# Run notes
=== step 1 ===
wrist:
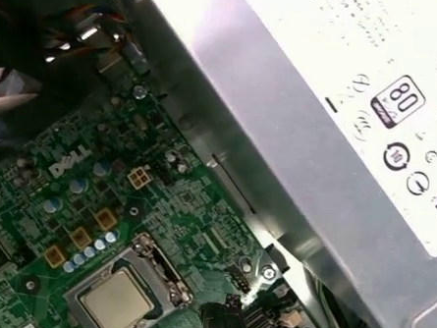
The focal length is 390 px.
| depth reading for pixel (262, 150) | 9 cm |
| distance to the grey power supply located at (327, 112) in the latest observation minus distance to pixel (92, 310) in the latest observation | -13 cm |
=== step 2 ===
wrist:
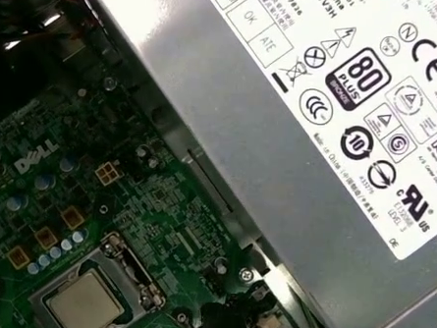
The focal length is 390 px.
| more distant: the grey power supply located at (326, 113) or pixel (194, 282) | pixel (194, 282) |
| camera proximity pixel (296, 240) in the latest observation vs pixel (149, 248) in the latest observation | pixel (296, 240) in the latest observation |
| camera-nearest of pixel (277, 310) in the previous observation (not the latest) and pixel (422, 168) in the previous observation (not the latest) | pixel (422, 168) in the previous observation (not the latest) |
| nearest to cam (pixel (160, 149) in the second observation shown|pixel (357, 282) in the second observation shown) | pixel (357, 282) in the second observation shown |
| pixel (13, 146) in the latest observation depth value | 21 cm |
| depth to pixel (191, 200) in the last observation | 22 cm |
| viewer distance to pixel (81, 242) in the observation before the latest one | 22 cm |
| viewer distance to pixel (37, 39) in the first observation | 16 cm |
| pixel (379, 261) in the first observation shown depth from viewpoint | 9 cm |
